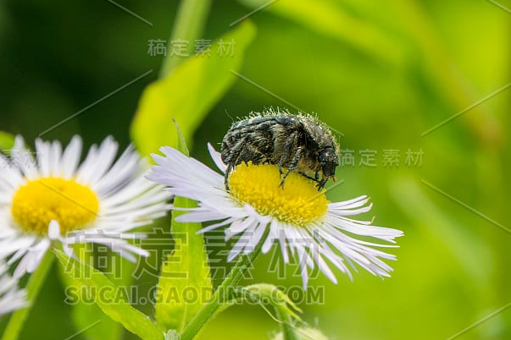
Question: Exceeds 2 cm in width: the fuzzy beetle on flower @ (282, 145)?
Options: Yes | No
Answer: No

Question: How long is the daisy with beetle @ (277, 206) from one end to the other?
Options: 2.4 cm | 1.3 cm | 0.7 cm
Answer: 2.4 cm

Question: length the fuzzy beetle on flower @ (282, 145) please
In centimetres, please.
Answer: 1.1 cm

